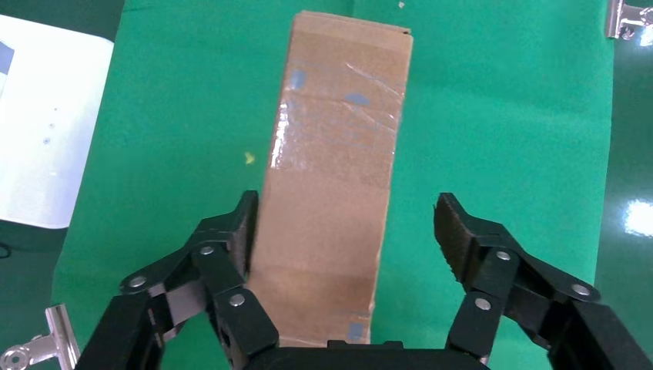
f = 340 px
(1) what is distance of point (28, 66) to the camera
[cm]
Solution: Somewhere near 42.3 cm.
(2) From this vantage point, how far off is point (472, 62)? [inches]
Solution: Around 16.2 in.
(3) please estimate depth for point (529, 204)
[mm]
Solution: 395 mm, roughly.
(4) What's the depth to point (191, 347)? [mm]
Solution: Close to 389 mm.
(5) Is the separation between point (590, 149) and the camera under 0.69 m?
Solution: Yes
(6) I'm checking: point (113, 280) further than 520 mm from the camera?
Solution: No
